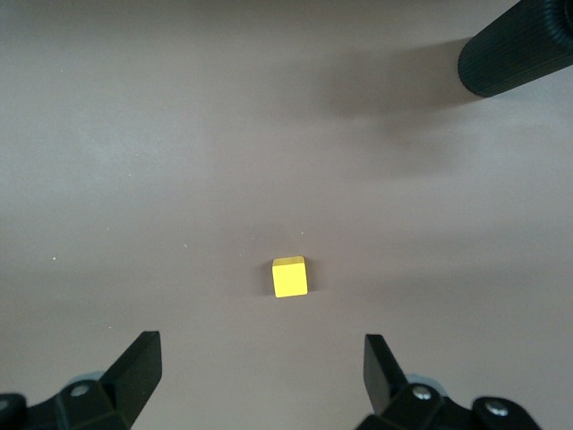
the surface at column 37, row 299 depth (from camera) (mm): 578
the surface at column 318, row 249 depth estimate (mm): 567
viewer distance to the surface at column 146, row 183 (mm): 554
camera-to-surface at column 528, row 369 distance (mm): 591
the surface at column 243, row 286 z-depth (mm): 575
